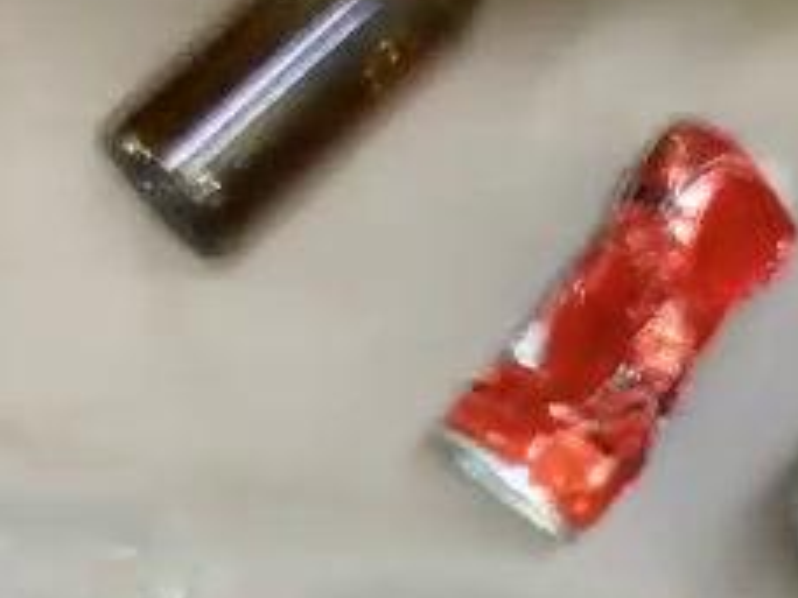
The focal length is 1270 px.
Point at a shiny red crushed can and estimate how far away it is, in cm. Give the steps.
Location: (561, 424)
Opposite edges: (566, 281), (688, 374)
Apparent size = sqrt((688 - 566)^2 + (374 - 281)^2) = 153 px
True size: about 4.3 cm
Distance = focal length * true size / apparent size = 1270 * 4.3 / 153 = 35.7 cm
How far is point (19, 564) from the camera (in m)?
0.370
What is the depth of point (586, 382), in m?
0.335
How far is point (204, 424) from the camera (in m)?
0.377
